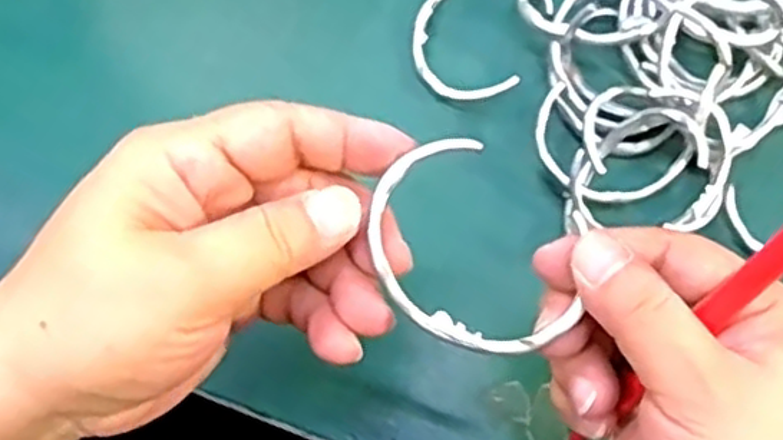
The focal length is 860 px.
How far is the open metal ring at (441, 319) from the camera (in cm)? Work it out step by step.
Endpoints: (399, 157), (523, 356)
True size ≈ 6.8 cm
Size in pixels = √((523 - 399)² + (356 - 157)²) = 234 px
Depth = focal length · true size / size in pixels = 860 · 6.8 / 234 = 25.0 cm
